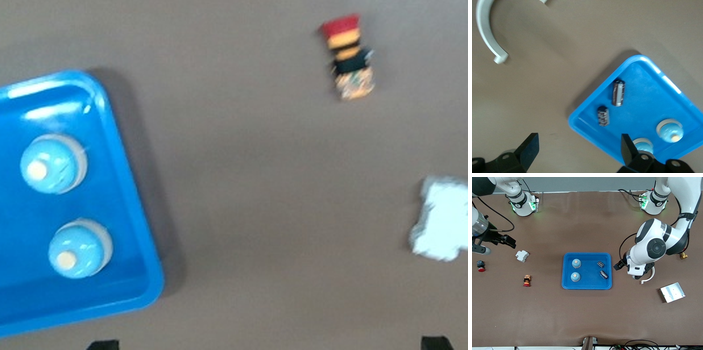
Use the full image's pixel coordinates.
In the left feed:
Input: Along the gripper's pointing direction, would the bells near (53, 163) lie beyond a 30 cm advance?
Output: Yes
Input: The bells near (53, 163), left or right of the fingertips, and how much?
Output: The side offset from the fingertips to the bells near (53, 163) works out to 243 mm to the left.
